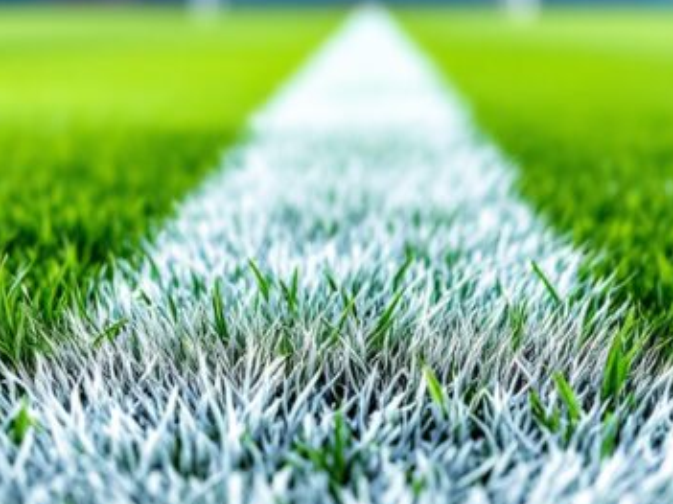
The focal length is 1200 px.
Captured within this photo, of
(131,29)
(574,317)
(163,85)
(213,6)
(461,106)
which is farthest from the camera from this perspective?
(213,6)

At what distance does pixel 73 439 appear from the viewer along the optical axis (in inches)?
26.8

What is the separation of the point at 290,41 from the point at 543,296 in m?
7.64

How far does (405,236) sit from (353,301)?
42cm

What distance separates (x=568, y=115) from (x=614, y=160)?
1.00m

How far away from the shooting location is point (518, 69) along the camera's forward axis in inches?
214

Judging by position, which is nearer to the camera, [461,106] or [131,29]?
[461,106]

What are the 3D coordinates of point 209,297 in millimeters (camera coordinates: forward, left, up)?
(1010, 106, -38)

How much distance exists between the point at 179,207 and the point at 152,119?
1.42 m

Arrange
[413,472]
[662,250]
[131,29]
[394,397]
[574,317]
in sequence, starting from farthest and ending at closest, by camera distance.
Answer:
[131,29]
[662,250]
[574,317]
[394,397]
[413,472]

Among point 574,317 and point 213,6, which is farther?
point 213,6

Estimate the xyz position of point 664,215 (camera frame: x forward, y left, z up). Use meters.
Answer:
(1.50, -0.41, 0.05)

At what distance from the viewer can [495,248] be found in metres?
1.30

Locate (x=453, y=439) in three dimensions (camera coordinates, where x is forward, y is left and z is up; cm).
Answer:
(69, -7, -11)

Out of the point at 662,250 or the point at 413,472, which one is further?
the point at 662,250

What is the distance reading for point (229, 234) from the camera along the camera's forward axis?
138cm

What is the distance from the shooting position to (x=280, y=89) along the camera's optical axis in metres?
4.01

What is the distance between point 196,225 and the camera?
4.75ft

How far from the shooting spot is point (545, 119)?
9.78 feet

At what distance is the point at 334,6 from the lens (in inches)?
936

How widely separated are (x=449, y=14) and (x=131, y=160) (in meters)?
17.8

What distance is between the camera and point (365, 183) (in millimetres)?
1829

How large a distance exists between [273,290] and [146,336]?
18 centimetres
